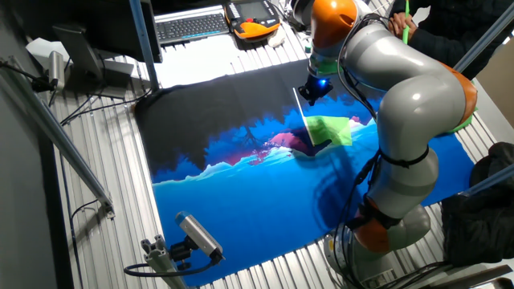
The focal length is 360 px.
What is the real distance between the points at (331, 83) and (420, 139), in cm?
56.4
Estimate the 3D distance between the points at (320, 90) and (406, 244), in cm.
57.5
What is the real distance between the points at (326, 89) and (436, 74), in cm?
53.8
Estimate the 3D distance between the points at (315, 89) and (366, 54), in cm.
39.2
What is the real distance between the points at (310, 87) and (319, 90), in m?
0.043
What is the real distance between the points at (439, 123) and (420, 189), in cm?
19.0
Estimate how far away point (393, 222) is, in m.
0.921
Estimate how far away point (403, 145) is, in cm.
77.8
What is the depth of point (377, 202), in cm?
93.0
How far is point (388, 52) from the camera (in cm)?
85.1
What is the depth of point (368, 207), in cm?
95.5
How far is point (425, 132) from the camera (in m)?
0.755
